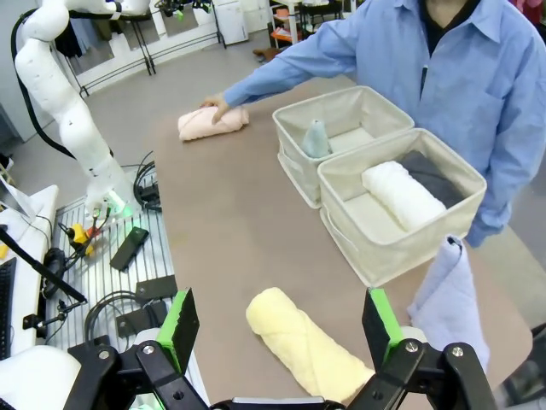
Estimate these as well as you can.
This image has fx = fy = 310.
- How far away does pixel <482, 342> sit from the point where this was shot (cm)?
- 38.7 cm
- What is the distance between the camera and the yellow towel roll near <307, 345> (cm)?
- 43.2 cm
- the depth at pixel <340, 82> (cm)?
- 275.7 cm
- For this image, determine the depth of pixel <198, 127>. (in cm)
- 89.6 cm
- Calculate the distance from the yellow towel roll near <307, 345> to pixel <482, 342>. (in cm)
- 29.0 cm
